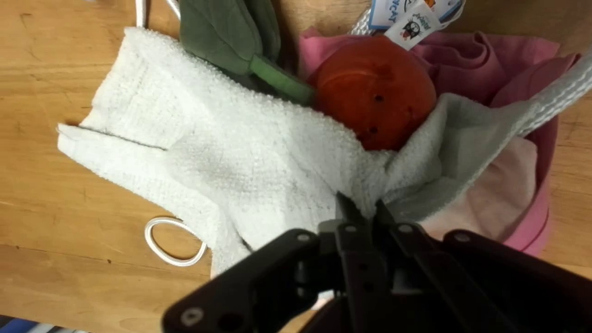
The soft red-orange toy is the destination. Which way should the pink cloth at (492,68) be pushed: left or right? left
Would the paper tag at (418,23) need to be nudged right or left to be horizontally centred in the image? left
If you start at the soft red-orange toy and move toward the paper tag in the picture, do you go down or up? up
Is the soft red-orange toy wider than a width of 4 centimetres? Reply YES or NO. YES
